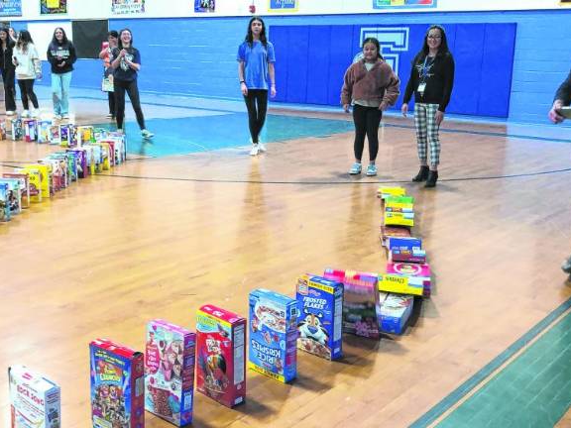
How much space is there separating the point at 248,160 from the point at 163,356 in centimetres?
567

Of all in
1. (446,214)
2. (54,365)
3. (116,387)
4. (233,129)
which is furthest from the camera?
(233,129)

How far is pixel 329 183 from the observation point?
6734mm

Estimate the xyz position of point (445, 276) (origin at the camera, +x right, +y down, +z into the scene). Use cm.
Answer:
(96, 38, 407)

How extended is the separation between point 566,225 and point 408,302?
2.49 m

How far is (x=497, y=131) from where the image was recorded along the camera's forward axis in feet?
38.2

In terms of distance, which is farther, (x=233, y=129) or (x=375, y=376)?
(x=233, y=129)

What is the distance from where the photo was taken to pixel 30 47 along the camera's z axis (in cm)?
1088

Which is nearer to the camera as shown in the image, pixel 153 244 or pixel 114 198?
pixel 153 244

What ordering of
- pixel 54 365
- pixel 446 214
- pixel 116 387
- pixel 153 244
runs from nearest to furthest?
pixel 116 387
pixel 54 365
pixel 153 244
pixel 446 214

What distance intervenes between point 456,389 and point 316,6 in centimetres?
1326

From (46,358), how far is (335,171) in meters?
4.98

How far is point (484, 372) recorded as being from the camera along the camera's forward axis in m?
2.87

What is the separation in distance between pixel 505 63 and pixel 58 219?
9962mm

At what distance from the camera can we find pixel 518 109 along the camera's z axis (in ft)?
41.7

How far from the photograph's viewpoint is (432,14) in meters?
13.4

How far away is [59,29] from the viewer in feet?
34.6

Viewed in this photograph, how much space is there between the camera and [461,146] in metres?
9.77

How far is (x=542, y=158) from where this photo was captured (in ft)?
28.7

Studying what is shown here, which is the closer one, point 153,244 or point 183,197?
point 153,244

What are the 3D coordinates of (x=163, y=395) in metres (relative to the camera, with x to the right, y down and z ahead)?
(-0.45, 0.67, 2.45)

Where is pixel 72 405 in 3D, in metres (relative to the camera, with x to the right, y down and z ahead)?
(-0.79, 0.71, 2.46)

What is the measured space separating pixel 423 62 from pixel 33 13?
17.8 metres
